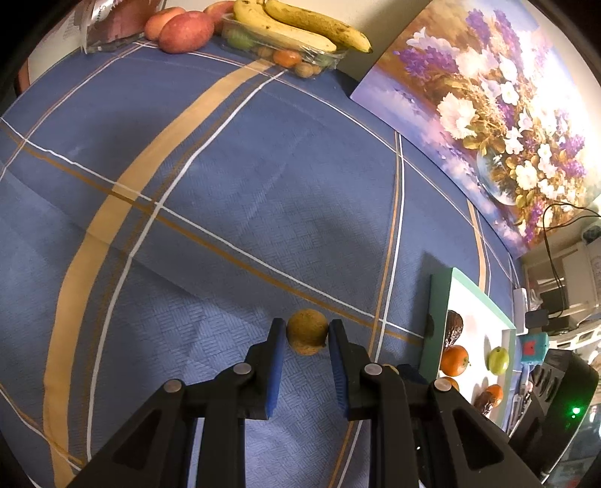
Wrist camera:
- the surface at (110, 271) depth value (cm): 11.0
- sensor-to-surface at (297, 320) distance (cm): 11.8
- the surface at (216, 364) distance from viewpoint (cm): 12.6
- camera range to the surface at (229, 159) (cm): 16.6
- depth reading for the surface at (198, 376) (cm): 11.9
- Distance (the surface at (198, 376), the surface at (297, 320)) (cm): 7.3
- front-most of the surface at (352, 199), the surface at (139, 382): surface at (139, 382)
